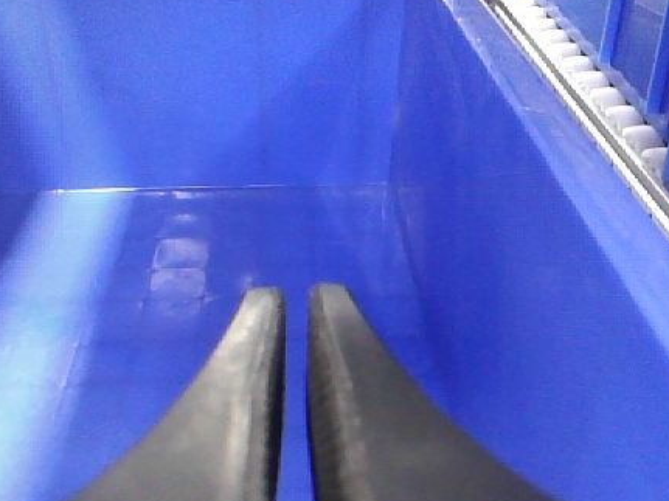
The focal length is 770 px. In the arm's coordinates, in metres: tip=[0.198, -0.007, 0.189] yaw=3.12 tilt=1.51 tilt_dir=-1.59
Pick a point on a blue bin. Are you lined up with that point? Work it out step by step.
Blue bin: at (446, 5)
Going straight down, the gripper lands: below the picture
Offset right in the picture ≈ 0.080 m
Offset up in the picture ≈ 0.279 m
Picture right, in the arm's axes = (cos(yaw), sin(yaw)) = (cos(3.12), sin(3.12)) = (-1.000, 0.022)
Picture up, in the arm's axes = (-sin(yaw), cos(yaw)) = (-0.022, -1.000)
Move = offset right × picture right + offset up × picture up = 0.080 × (-1.000, 0.022) + 0.279 × (-0.022, -1.000) = (-0.086, -0.277) m
Goal = tip + move = (0.198, -0.007) + (-0.086, -0.277) = (0.112, -0.284) m
Length of the move = √((-0.086)² + (-0.277)²) = 0.290 m
Lined up (within 0.02 m)? 0.290 ≥ 0.02, so no
